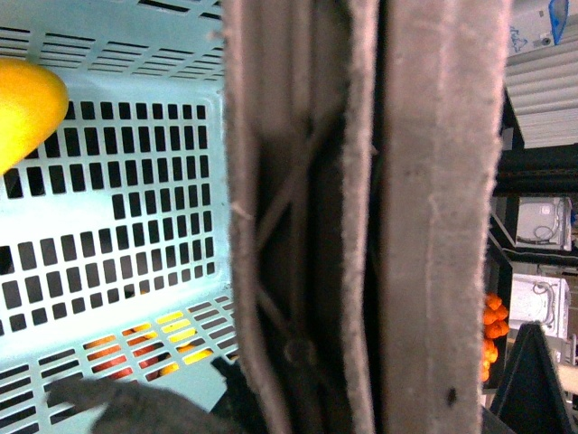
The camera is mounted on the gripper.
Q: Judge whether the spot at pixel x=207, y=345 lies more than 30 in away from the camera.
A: no
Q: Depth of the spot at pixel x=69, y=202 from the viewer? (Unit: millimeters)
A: 269 mm
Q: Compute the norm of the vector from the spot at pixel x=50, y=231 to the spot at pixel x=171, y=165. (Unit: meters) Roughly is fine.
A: 0.11 m
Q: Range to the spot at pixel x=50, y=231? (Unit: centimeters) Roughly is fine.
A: 27 cm
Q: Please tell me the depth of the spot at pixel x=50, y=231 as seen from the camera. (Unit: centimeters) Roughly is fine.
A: 27 cm
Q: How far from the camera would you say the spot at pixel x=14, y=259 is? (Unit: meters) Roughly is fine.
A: 0.26 m
